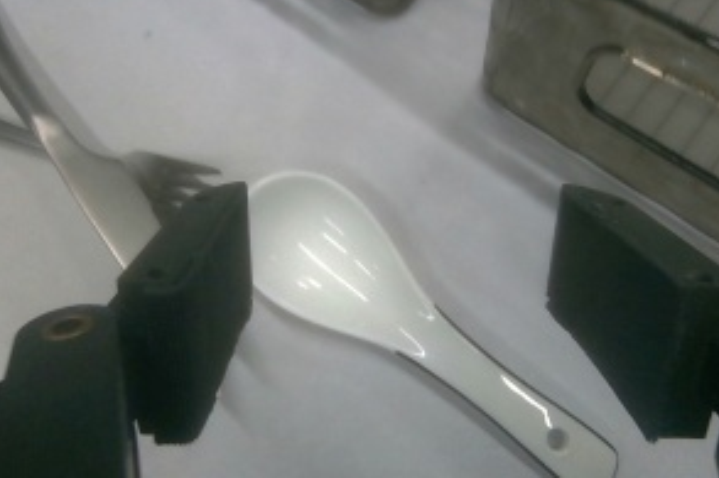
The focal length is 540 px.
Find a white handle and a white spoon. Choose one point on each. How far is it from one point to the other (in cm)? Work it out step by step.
White handle: pixel (560, 442), depth ≈ 15.2 cm
White spoon: pixel (330, 270), depth ≈ 16.9 cm
Difference across the image ≈ 8.2 cm
Depth difference = 16.9 − 15.2 = 1.7 cm
Straight-line distance = √(difference across the image² + depth difference²) = √(8.2² + 1.7²) = 8.4 cm
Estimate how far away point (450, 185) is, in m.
0.187
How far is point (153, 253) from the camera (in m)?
0.075
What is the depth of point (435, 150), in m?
0.191
